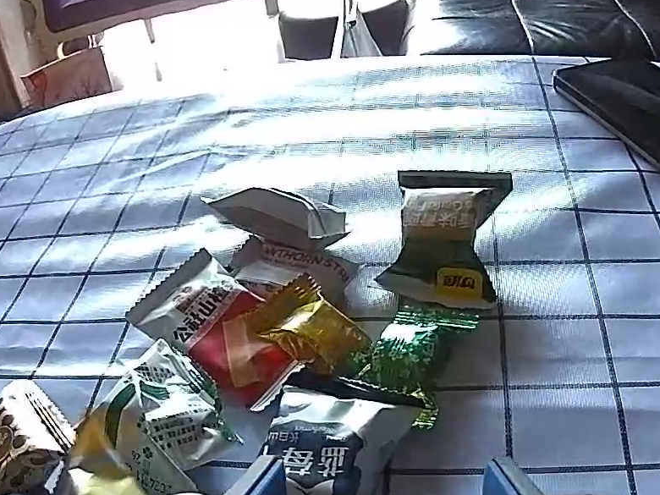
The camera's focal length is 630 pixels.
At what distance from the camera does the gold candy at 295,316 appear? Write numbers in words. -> twenty-four centimetres
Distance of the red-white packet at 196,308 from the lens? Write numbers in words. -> twenty-five centimetres
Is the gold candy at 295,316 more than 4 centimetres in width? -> no
